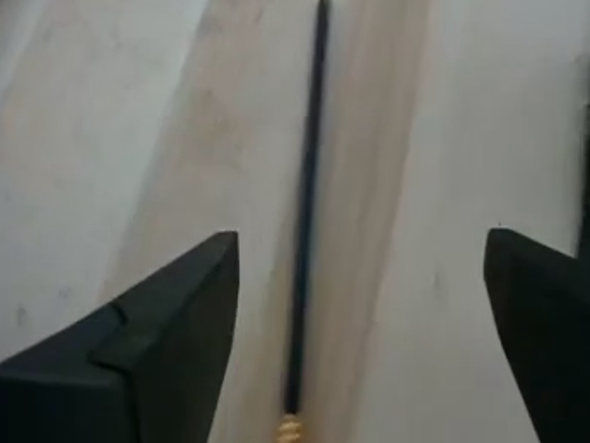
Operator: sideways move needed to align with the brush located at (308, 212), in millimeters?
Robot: left 12
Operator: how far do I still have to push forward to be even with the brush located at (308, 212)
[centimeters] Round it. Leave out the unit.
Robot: 6
